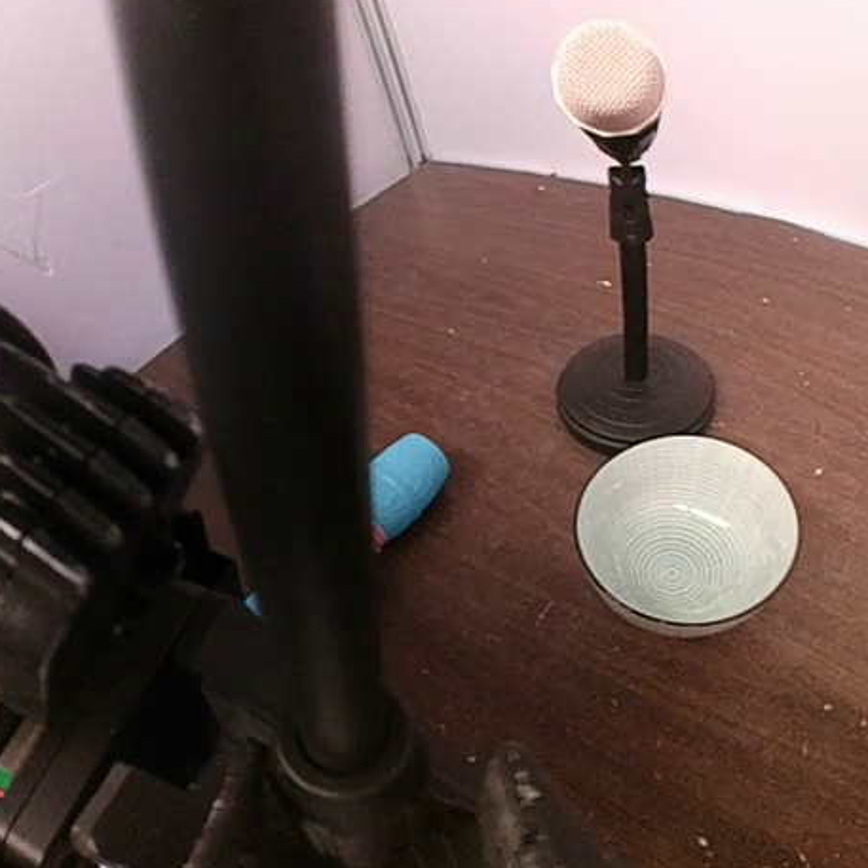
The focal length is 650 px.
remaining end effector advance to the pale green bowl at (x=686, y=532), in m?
0.198 metres
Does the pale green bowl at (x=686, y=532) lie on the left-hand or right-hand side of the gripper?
right
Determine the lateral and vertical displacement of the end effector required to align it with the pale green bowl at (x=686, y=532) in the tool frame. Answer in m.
right 0.169 metres; down 0.087 metres
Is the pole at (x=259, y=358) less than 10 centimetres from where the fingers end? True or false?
true
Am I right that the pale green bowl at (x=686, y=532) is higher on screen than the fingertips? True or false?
true
